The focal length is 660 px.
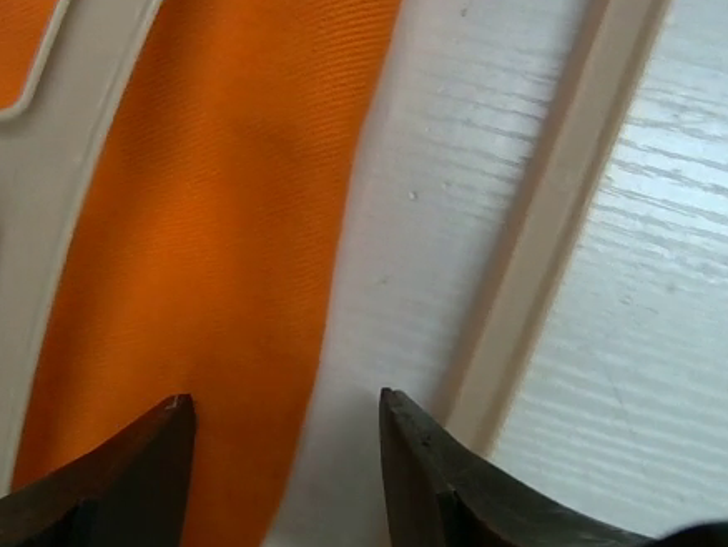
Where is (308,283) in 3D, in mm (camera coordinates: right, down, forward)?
(-13, 2, 153)

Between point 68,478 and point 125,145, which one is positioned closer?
point 68,478

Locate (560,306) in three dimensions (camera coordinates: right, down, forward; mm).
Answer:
(46, 8, 159)

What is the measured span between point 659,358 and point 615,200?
0.124 ft

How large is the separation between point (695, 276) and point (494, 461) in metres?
0.06

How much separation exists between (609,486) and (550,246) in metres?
0.06

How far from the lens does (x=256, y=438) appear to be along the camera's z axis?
0.15 m

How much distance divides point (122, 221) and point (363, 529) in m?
0.10

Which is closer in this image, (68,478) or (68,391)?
(68,478)

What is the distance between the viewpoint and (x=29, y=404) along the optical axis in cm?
14.5

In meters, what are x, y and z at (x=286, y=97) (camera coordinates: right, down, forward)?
(-0.017, -0.039, 0.148)

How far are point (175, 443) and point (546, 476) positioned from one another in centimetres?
8.8

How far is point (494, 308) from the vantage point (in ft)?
0.53

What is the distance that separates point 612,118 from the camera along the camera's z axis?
159 mm

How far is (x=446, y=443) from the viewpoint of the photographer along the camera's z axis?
0.11 m

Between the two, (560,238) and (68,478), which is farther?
(560,238)

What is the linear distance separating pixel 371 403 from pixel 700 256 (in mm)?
83

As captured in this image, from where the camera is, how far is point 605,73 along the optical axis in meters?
0.16

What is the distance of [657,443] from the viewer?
155 mm

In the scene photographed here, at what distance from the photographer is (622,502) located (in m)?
0.15

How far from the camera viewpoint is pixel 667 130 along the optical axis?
159 mm
